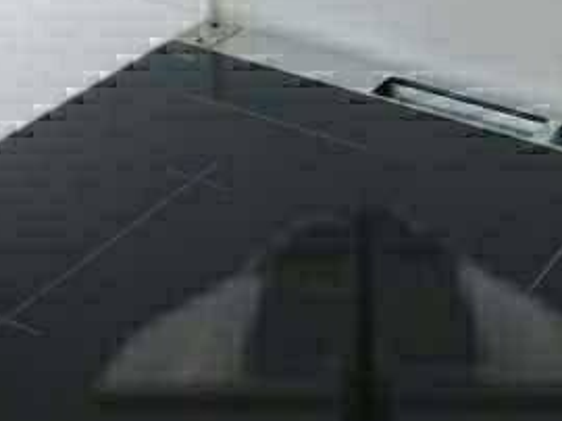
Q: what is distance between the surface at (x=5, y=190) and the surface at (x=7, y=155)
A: 45 mm.
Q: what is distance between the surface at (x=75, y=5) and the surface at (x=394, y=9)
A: 273 mm.
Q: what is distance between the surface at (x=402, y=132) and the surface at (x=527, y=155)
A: 87 mm.
